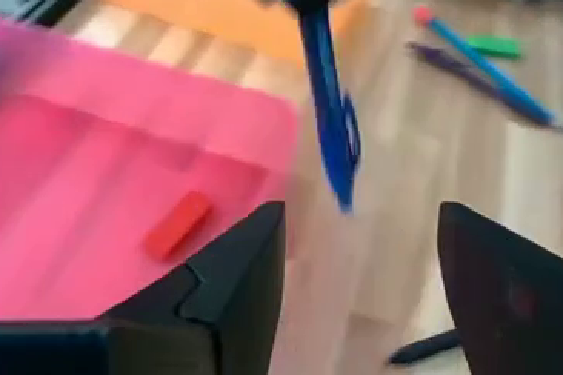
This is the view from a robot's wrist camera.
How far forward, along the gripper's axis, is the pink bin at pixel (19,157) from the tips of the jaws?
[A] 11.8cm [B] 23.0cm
[B] 23.0cm
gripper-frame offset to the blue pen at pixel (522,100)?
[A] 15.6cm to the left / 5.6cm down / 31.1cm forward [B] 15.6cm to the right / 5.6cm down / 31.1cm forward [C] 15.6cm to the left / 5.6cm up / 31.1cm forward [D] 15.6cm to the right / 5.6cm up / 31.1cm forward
[B] 15.6cm to the right / 5.6cm down / 31.1cm forward
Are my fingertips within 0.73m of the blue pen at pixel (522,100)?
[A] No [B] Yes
[B] Yes
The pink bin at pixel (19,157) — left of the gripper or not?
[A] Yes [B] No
[A] Yes
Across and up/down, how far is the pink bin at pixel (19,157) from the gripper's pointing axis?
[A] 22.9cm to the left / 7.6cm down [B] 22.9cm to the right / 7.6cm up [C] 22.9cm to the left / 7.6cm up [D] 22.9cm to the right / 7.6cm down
[A] 22.9cm to the left / 7.6cm down
